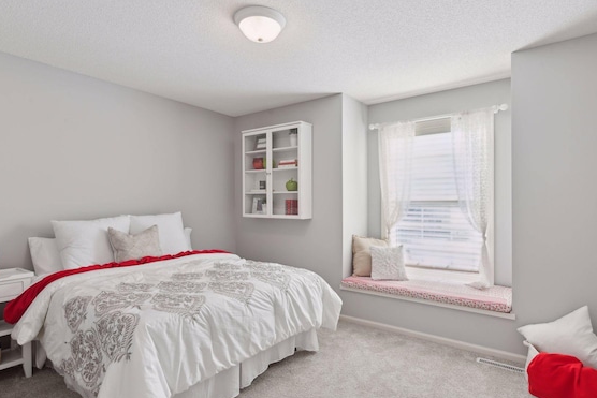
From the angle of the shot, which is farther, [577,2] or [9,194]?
[9,194]

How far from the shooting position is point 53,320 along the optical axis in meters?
2.30

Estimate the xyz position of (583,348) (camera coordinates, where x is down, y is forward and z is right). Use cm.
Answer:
(99, 227, 189)

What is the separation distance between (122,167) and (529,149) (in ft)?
12.4

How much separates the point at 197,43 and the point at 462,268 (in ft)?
10.7

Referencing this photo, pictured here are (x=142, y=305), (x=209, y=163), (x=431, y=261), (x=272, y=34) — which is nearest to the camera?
(x=142, y=305)

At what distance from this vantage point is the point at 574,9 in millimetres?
2234

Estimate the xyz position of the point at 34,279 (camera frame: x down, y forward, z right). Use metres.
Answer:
(0.62, 2.72, -2.02)

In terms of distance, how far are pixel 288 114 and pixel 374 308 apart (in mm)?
2479

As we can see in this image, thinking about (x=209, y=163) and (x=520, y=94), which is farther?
(x=209, y=163)

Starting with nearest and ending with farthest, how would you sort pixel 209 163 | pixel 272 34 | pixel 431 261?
pixel 272 34 < pixel 431 261 < pixel 209 163

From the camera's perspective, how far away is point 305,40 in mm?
2682

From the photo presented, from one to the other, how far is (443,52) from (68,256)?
3.46 meters

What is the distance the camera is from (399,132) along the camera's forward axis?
401 centimetres

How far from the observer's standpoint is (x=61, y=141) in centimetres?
326

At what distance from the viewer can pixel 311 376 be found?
2541mm

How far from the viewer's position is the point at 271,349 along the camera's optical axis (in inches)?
104

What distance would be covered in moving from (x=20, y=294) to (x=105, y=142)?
1.62 meters

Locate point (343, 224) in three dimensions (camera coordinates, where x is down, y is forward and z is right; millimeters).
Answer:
(286, 3849, 491)

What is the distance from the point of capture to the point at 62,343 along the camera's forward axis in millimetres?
2186

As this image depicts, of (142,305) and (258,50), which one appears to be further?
(258,50)

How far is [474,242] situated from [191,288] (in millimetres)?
2814

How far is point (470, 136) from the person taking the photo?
11.6ft
